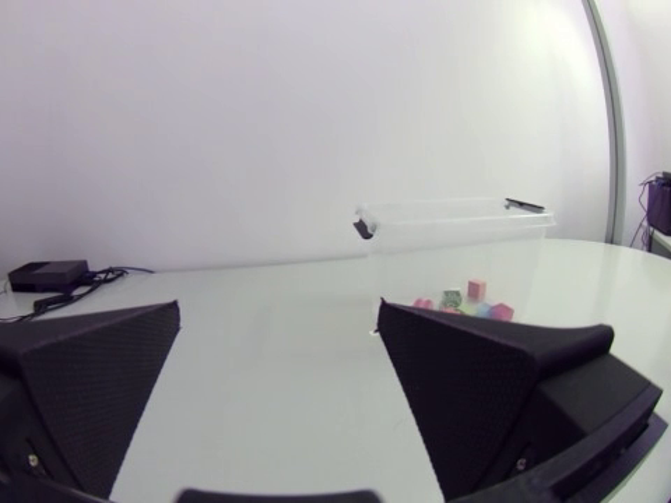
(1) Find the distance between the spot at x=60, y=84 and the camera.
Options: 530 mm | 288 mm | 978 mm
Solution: 530 mm
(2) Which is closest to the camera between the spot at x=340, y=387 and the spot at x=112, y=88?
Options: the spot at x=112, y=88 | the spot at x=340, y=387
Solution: the spot at x=340, y=387
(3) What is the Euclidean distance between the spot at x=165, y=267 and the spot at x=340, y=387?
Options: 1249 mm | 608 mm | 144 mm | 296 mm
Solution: 608 mm
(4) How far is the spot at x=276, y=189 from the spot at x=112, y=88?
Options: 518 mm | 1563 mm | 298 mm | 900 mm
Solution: 518 mm
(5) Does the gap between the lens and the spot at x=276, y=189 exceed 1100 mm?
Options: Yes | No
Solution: No
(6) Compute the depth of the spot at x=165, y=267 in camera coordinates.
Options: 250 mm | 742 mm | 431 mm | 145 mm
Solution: 742 mm
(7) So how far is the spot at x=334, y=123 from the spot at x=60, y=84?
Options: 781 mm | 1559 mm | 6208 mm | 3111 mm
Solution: 781 mm
